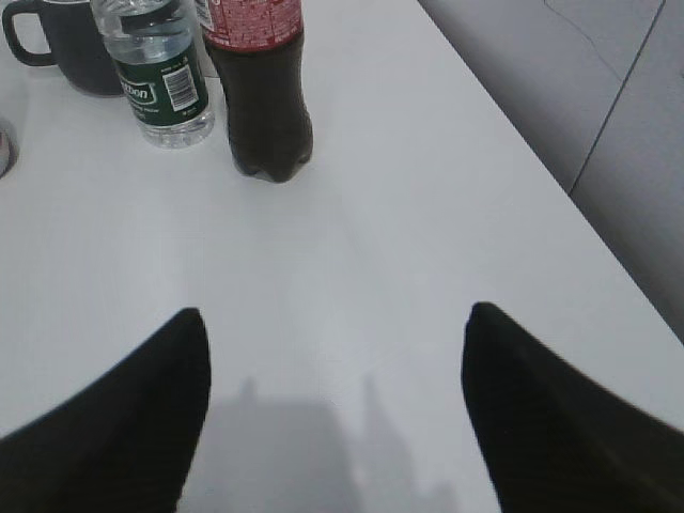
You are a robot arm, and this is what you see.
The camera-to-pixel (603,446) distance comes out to 0.067m.
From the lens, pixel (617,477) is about 0.060m away.
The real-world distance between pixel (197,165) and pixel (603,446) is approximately 0.356m.
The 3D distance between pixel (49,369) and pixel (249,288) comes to 0.116m.
